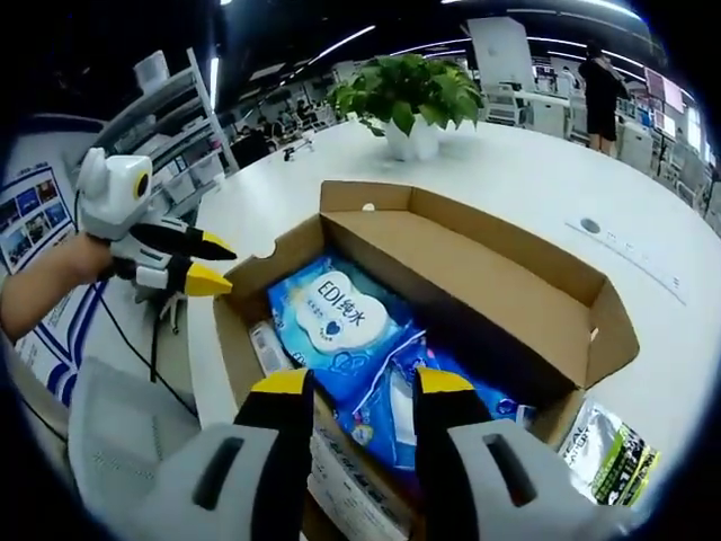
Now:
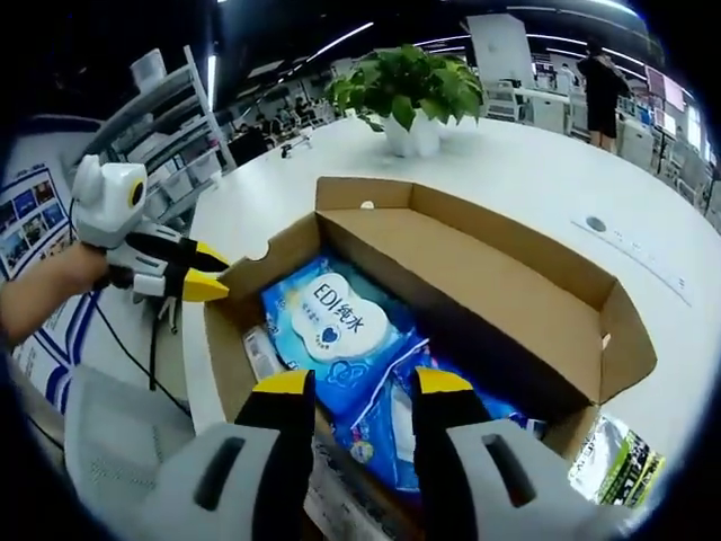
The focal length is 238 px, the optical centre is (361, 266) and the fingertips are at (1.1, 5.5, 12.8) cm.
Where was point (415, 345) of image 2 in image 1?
[412, 336]
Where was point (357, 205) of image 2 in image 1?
[359, 207]
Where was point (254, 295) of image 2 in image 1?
[260, 292]
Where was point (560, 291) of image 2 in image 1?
[553, 289]
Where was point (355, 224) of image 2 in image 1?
[357, 225]
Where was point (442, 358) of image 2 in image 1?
[437, 349]
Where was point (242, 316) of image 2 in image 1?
[249, 312]
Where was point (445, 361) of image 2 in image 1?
[441, 351]
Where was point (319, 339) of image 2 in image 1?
[323, 332]
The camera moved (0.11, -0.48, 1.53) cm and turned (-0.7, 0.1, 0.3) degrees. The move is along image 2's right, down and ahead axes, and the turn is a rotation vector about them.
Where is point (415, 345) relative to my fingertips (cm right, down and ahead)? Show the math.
Same point in image 1: (412, 336)
Lens distortion: too large to triangulate
Estimated depth ≈ 15.9 cm
Right of the camera ≈ 3.9 cm
Down from the camera ≈ 5.6 cm
From the fingertips = (right, down, depth) − fingertips = (3.9, 5.6, 15.9) − (1.1, 5.5, 12.8) = (2.8, 0.1, 3.1) cm
Between the fingers? no
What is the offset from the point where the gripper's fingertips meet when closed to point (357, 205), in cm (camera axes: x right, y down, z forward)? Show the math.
Same point in image 1: (359, 207)
Lens distortion: small
With the camera's turn undone = (359, 207) rotated by (0.7, -0.1, -0.3) degrees = (358, 204)
Shift in x = 358 − 357 = 1 px, too small to triangulate
Estimated depth ≈ 28.8 cm
Right of the camera ≈ -0.4 cm
Down from the camera ≈ -7.6 cm
From the fingertips = (right, down, depth) − fingertips = (-0.4, -7.6, 28.8) − (1.1, 5.5, 12.8) = (-1.5, -13.1, 16.0) cm
Between the fingers? no
